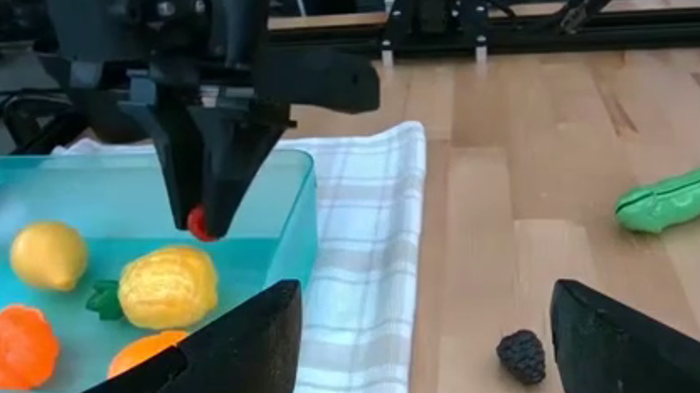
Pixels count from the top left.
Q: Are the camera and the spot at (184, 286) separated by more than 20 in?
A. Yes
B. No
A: B. No
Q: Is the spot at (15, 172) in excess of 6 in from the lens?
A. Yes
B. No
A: A. Yes
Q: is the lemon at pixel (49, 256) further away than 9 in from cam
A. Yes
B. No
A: A. Yes
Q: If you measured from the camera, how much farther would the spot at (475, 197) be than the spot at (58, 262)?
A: 2 in.
